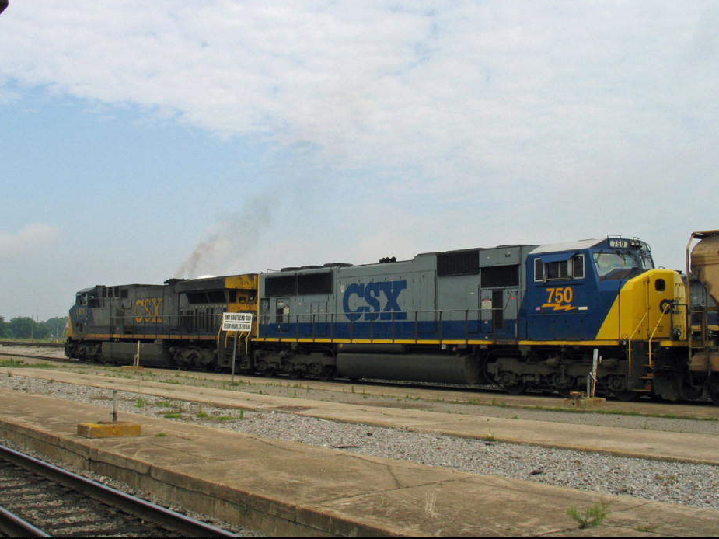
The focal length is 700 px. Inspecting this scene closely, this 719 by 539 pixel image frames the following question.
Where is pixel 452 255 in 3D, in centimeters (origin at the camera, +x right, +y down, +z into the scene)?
(277, -43, 2086)

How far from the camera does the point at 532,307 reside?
1864 cm

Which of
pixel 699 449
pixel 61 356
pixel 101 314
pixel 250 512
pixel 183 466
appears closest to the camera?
pixel 250 512

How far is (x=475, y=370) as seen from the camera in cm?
2024

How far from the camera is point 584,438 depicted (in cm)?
1041

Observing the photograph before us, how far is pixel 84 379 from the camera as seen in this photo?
21.8 m

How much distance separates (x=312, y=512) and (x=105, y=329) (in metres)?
33.3

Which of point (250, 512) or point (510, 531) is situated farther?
point (250, 512)

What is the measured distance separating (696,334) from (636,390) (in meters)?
1.92

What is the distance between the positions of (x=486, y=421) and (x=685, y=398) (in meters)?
6.69

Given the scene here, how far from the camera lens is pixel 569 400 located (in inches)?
628

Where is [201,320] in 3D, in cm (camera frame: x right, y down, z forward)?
(-672, 217, 2992)

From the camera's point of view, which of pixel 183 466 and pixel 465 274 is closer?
pixel 183 466

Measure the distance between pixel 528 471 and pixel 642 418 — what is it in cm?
647

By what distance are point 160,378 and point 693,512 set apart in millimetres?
20504

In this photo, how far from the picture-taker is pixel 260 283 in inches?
1088

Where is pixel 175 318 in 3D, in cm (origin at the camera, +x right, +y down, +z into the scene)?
(-830, 223, 3166)

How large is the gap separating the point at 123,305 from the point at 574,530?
33373 millimetres

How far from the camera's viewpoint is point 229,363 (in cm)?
2856

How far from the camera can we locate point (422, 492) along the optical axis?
6563mm

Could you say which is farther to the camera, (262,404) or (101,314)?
(101,314)

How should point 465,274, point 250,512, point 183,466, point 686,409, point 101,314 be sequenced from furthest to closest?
point 101,314
point 465,274
point 686,409
point 183,466
point 250,512

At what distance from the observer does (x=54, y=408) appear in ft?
43.3
